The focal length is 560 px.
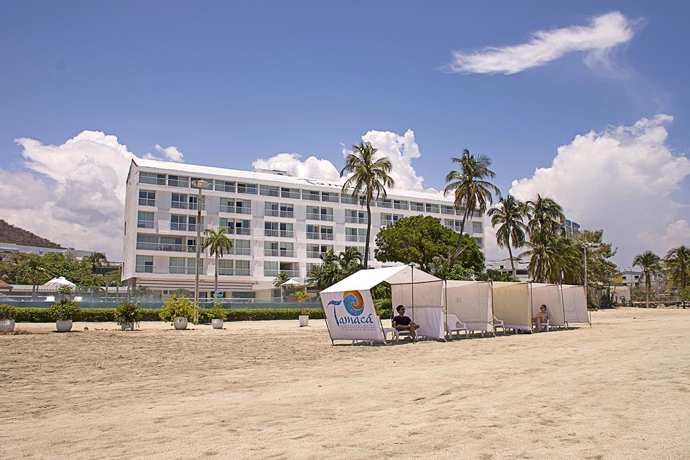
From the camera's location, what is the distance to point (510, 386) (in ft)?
29.9

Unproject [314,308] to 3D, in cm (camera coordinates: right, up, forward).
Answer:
(-242, -616, 4419)

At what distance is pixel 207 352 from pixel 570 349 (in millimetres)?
9860

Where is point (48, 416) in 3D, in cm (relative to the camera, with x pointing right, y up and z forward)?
(-389, -244, 736)

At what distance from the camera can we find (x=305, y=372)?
11531 mm

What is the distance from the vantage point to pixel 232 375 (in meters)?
11.2

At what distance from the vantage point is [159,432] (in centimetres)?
636

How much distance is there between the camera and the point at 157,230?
191 feet

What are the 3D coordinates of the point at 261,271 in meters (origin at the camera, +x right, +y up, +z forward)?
(-9.45, -4.71, 63.56)

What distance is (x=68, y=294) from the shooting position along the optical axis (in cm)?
3462

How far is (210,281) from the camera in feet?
197

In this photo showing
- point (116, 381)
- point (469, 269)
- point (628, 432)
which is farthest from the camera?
point (469, 269)

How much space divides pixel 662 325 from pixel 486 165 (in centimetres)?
2496

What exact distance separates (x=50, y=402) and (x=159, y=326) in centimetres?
2263

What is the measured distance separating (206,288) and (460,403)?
5451 centimetres

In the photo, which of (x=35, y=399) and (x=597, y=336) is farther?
(x=597, y=336)

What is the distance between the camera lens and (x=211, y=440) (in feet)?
19.5

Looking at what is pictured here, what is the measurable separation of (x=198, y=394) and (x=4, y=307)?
19.0 m

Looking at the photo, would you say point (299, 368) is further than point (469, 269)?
No

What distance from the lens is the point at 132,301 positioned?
1575 inches

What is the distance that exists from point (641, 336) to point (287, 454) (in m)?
17.9

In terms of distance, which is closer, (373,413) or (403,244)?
(373,413)

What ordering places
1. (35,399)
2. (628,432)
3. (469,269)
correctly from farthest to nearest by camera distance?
(469,269)
(35,399)
(628,432)
